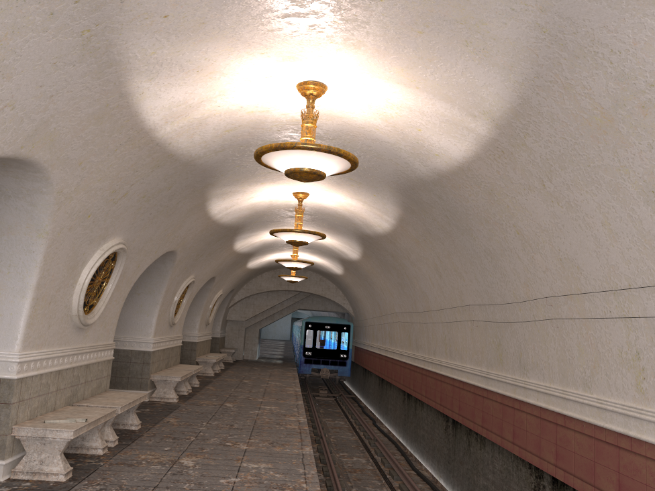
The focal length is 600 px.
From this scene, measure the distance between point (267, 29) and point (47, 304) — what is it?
12.8 ft

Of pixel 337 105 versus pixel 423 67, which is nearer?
pixel 423 67

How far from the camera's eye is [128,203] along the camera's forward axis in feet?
23.4

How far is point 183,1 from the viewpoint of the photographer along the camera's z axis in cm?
404

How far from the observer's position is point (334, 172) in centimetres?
571

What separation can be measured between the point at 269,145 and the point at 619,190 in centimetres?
288

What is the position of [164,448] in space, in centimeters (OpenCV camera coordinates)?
(-210, 262, 768)

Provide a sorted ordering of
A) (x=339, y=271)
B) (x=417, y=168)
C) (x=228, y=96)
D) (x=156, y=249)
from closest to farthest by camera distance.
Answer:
(x=228, y=96), (x=417, y=168), (x=156, y=249), (x=339, y=271)

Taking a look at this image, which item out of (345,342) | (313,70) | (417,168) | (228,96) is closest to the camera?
(313,70)

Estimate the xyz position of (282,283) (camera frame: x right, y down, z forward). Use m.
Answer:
(-1.85, 1.57, 24.71)

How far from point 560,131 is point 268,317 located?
23.2m

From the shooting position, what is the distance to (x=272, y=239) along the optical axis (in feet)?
52.4

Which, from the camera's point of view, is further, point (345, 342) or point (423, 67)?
point (345, 342)

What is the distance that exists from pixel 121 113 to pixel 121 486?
11.8 ft

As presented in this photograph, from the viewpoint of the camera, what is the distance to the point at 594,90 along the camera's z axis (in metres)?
3.95

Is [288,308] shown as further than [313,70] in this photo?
Yes

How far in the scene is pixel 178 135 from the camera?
6.34 meters

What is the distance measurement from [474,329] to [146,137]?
566 cm

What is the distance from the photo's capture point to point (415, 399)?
44.7 feet

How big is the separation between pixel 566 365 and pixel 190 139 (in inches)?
185

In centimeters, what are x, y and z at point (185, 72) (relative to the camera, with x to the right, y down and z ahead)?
(-121, -147, 506)

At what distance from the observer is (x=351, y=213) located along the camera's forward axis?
37.1 ft

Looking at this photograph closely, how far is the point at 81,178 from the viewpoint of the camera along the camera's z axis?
5651 millimetres
